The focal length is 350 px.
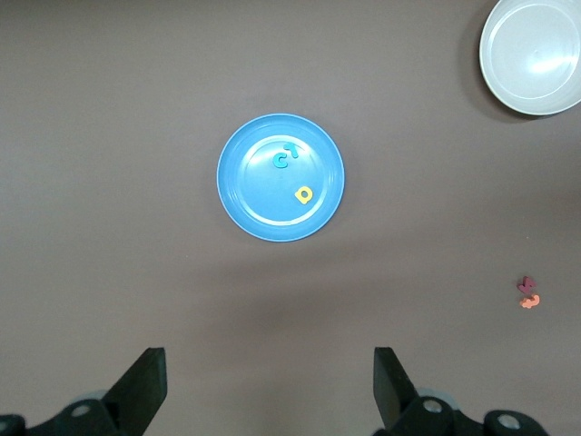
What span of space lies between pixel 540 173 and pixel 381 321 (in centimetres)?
35.5

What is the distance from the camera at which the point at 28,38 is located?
0.538 m

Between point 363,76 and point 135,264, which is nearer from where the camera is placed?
point 363,76

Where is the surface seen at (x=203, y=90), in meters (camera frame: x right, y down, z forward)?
(-0.140, -0.206, 0.549)

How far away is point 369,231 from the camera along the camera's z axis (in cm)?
57.9

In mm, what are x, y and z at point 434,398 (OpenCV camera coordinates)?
(44, 55, 109)

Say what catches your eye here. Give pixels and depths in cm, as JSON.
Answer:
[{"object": "blue plate", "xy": [254, 195], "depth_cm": 56.4}]

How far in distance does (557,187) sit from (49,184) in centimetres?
83.0

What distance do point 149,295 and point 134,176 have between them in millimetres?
199

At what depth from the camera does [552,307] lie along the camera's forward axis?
1.962 ft

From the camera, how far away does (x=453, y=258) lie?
1.923 ft

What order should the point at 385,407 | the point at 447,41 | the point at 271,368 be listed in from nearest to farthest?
the point at 385,407 < the point at 447,41 < the point at 271,368

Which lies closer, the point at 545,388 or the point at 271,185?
the point at 271,185

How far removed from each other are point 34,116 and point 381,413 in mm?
656

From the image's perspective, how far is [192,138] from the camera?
1.832 feet

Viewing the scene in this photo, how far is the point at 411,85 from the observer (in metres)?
0.550

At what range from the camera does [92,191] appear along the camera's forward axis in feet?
1.864

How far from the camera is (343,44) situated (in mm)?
542
